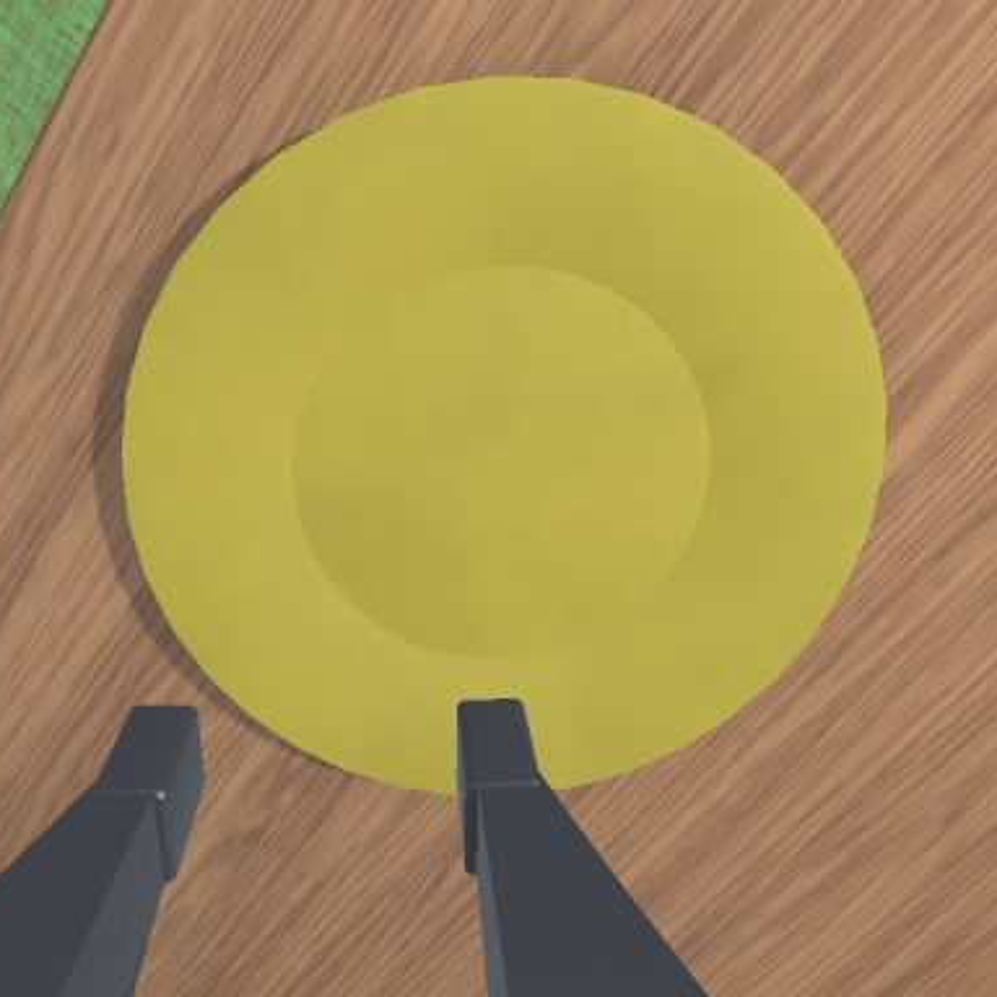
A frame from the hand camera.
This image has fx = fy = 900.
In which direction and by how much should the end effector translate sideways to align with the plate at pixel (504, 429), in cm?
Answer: 4.2 cm to the right.
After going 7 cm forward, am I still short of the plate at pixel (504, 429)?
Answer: Yes.
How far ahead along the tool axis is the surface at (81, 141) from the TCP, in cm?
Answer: 17.8 cm.
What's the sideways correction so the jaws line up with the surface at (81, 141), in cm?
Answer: 8.0 cm to the left.
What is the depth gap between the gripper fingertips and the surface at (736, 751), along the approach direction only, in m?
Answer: 0.182 m.
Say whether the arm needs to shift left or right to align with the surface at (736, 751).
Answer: Right.
